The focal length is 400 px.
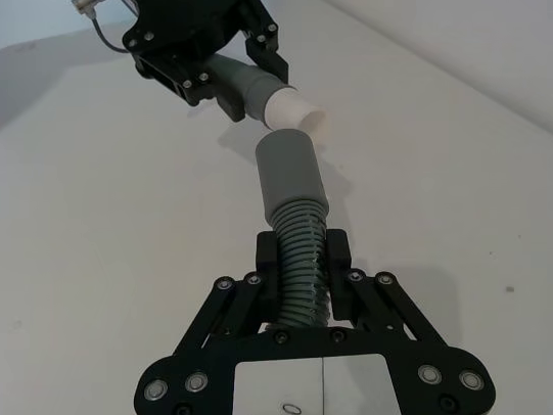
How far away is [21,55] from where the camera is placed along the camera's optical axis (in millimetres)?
602

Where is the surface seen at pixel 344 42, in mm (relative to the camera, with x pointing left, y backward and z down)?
(-87, -500, -208)

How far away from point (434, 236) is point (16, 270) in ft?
1.05

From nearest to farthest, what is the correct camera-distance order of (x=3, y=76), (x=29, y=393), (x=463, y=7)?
(x=29, y=393)
(x=463, y=7)
(x=3, y=76)

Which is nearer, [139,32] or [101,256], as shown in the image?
[139,32]

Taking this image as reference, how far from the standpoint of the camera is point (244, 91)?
8.56 inches

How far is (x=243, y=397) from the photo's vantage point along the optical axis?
0.330 feet

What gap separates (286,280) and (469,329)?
0.14 meters

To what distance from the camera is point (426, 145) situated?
0.34 meters

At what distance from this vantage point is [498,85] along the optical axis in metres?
0.40

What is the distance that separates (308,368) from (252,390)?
0.051 feet

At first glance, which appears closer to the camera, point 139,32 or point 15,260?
point 139,32

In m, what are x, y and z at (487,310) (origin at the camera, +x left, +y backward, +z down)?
(-0.126, -0.236, 0.061)

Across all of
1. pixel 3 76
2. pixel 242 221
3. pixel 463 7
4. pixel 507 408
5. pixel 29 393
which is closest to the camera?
pixel 507 408

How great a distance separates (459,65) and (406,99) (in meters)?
0.10

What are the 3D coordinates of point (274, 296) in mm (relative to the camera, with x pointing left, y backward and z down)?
(1, -150, 33)

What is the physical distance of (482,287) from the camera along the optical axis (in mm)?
246

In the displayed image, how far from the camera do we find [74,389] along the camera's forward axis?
24.8 cm

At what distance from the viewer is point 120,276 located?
0.30m

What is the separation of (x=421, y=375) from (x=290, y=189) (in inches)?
3.70

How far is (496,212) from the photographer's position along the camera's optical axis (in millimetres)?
281

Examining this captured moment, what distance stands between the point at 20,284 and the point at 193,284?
14.1cm

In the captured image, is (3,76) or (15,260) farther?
(3,76)
